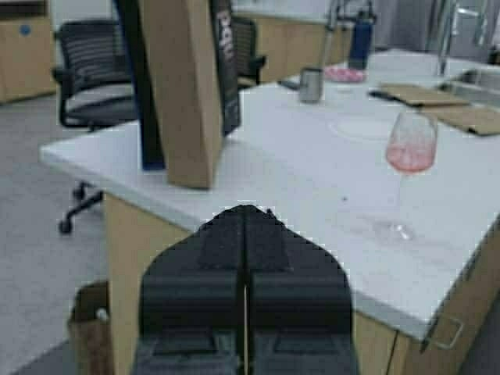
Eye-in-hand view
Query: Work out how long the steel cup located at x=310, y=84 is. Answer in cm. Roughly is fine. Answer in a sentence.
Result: At its longest, the steel cup located at x=310, y=84 measures roughly 11 centimeters.
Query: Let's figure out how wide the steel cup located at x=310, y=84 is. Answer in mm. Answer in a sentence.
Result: The steel cup located at x=310, y=84 is roughly 74 millimeters across.
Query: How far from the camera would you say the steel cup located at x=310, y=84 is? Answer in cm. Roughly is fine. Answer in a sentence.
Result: Along the camera's viewing axis, the steel cup located at x=310, y=84 is 164 centimeters out.
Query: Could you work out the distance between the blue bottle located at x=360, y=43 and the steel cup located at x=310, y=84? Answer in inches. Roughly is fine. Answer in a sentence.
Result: The vector from the blue bottle located at x=360, y=43 to the steel cup located at x=310, y=84 has a length of 26 inches.
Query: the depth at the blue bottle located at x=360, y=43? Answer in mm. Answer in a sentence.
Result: The z-distance from the camera to the blue bottle located at x=360, y=43 is 2169 millimeters.
